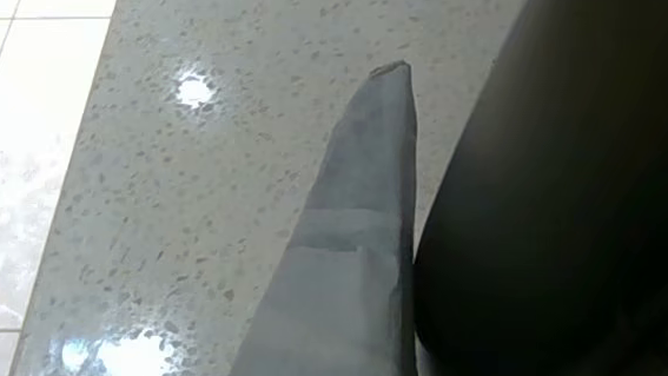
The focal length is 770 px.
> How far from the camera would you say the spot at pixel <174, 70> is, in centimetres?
Around 33.3 centimetres.
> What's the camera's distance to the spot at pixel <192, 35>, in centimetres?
Close to 34.0 centimetres.
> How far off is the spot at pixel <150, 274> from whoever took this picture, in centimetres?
28.9 centimetres or so.
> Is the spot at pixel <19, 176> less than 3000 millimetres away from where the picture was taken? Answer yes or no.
Yes.
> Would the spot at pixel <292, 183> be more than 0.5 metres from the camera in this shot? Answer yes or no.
No.
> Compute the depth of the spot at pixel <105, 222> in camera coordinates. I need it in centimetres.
That's 30.1 centimetres.
